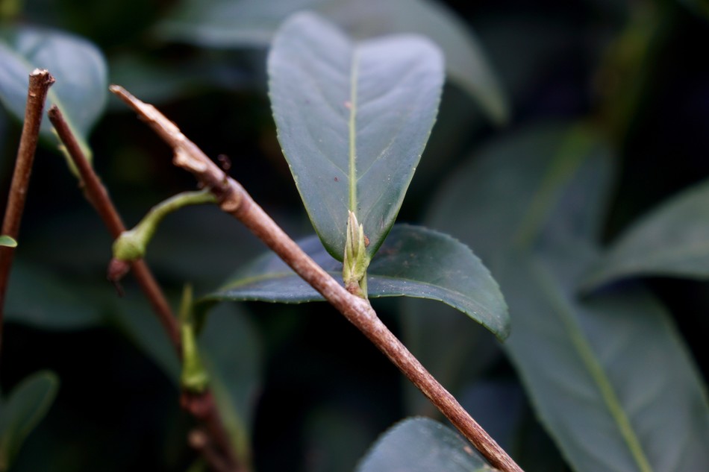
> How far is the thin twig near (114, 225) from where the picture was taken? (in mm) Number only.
169
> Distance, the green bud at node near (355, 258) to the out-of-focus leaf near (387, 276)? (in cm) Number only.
0.9
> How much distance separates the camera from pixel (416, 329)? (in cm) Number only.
22.4
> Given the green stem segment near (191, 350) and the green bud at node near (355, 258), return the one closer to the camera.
green bud at node
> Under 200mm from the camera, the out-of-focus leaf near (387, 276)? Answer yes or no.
Yes.
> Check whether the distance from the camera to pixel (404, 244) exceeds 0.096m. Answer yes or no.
Yes.
